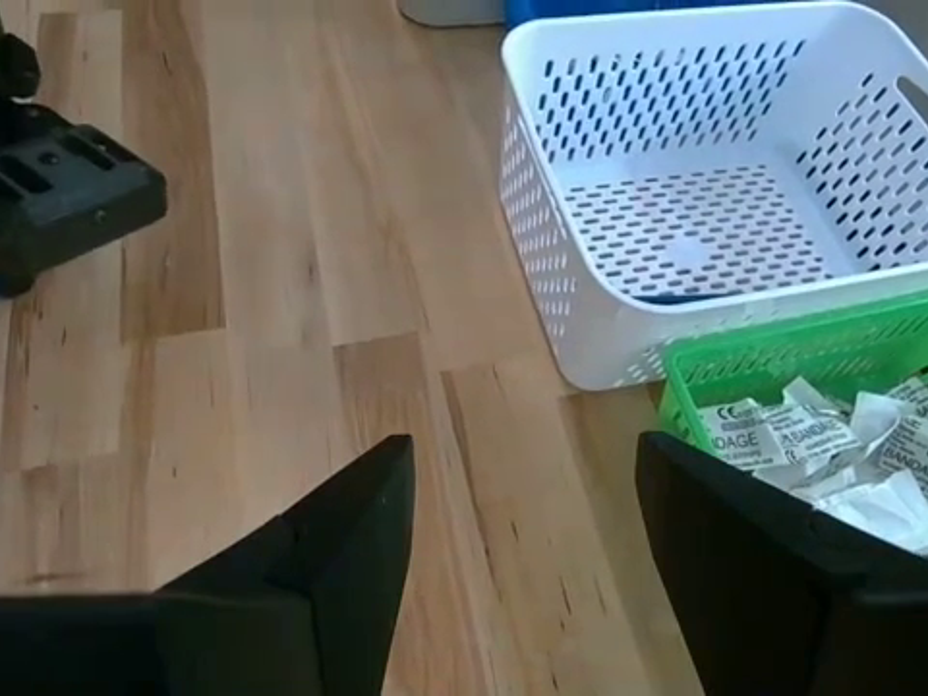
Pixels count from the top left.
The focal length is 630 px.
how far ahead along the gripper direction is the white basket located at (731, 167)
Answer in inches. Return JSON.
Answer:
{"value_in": 10.7}
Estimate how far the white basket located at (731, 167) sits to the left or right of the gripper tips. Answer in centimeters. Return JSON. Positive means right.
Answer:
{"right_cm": 13.5}
